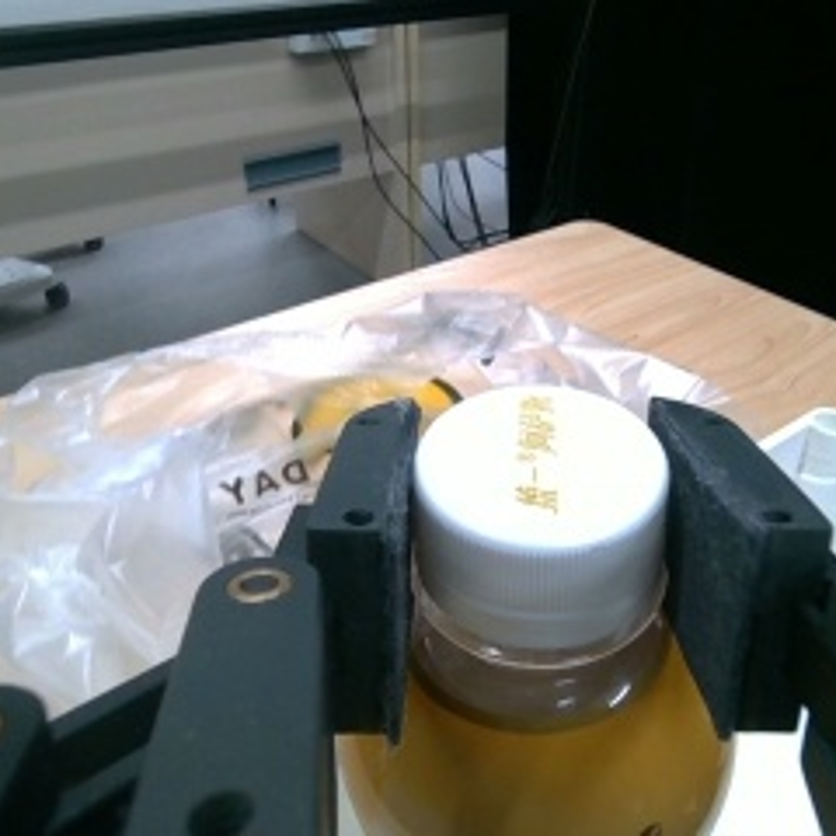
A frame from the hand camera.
The span of the white cap from edge to edge is 28 mm.
The depth of the white cap is 91 mm.
Relative to the camera, the bottle sits at a depth of 87 mm.
